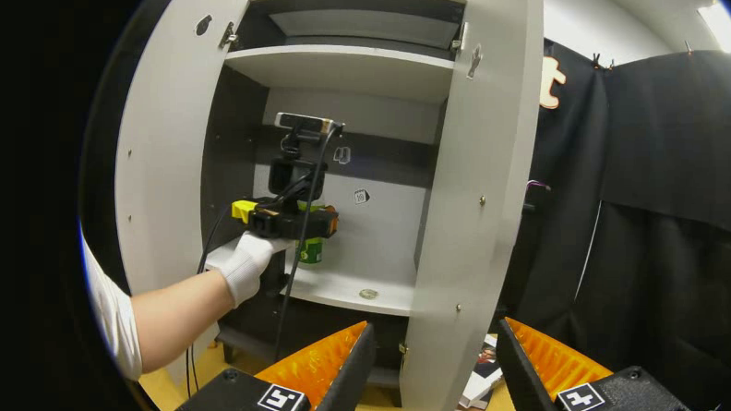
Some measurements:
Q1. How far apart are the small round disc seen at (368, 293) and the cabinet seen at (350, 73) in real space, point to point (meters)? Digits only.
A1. 0.451

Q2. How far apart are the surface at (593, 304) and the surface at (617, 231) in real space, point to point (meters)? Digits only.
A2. 0.355

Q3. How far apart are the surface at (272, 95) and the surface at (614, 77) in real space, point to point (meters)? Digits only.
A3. 1.399

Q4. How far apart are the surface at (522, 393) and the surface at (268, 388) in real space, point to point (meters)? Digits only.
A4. 0.100

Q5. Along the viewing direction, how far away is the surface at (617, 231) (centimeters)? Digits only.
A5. 72.1

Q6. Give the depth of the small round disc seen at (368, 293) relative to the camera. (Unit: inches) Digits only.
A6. 18.1

